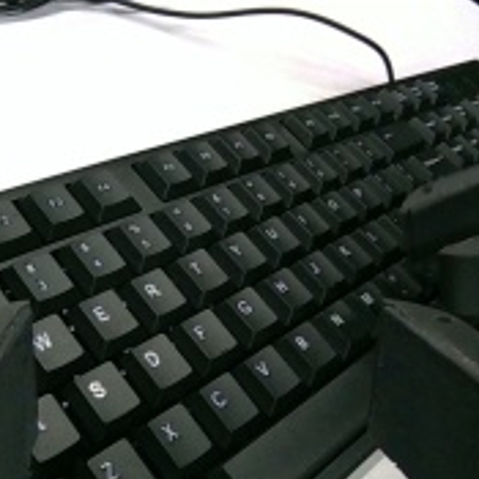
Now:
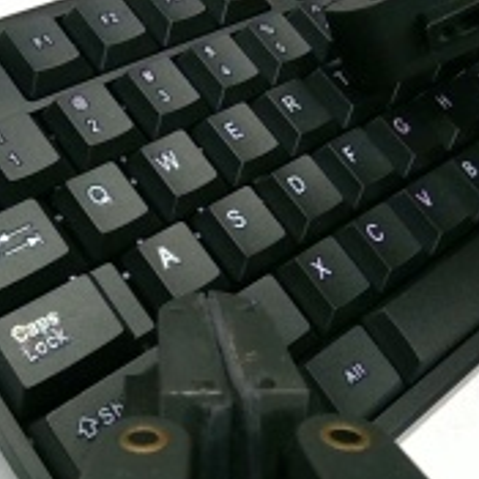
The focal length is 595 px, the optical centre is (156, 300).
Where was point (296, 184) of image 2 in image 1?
[152, 358]
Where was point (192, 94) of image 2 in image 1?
[67, 283]
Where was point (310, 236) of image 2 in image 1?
[164, 403]
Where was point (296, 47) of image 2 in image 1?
[158, 244]
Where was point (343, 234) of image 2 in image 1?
[191, 400]
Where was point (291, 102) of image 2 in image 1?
[151, 289]
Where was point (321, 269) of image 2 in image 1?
[170, 433]
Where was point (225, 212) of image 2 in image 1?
[88, 384]
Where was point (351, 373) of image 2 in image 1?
out of view
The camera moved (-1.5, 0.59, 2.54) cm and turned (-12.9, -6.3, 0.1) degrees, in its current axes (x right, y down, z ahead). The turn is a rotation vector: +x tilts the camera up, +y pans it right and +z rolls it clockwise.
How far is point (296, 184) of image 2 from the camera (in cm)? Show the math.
In image 1: (152, 358)
Lens distortion: small
Without the rotation = (152, 358) rotated by (12.9, 6.3, -0.1) degrees = (218, 223)
Parallax in x = 218 − 296 = -78 px
Pixels from centre = 218 − 156 = 62 px
Depth = (focal length × move right − pixels from centre × move ahead) ÷ parallax = (595 × (-1.5) − 62 × 2.54) ÷ (-78) = (-892.5 − 157.48) ÷ (-78) = -1049.98 ÷ (-78) = 13.5 cm
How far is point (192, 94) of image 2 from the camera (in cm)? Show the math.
In image 1: (67, 283)
Lens distortion: small
Without the rotation = (67, 283) rotated by (12.9, 6.3, -0.1) degrees = (131, 147)
Parallax in x = 131 − 192 = -61 px
Pixels from centre = 131 − 156 = -25 px
Depth = (focal length × move right − pixels from centre × move ahead) ÷ parallax = (595 × (-1.5) − (-25) × 2.54) ÷ (-61) = (-892.5 − (-63.5)) ÷ (-61) = -829 ÷ (-61) = 13.6 cm
